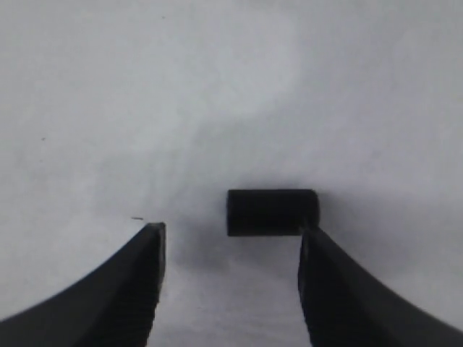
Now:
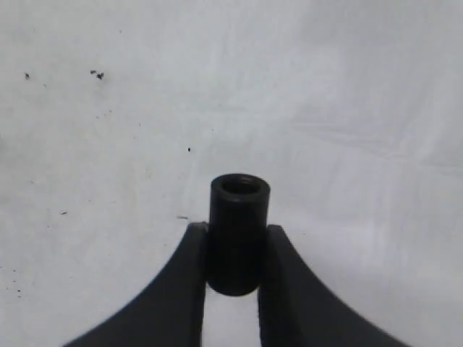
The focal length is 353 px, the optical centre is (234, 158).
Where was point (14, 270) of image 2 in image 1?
out of view
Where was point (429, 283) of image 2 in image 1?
out of view
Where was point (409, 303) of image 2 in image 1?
out of view
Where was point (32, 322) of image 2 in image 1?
out of view
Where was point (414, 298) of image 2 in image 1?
out of view
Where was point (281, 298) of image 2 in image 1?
on the gripper
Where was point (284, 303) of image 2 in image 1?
on the gripper
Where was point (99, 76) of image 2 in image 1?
out of view
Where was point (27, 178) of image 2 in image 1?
out of view
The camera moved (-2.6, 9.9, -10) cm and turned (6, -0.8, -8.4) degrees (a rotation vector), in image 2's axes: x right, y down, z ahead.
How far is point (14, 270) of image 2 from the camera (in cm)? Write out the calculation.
In image 1: out of view, so can't triangulate
Estimated depth ≈ 22.8 cm
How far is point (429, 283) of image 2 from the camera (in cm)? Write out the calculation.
In image 1: out of view, so can't triangulate
Estimated depth ≈ 23.8 cm
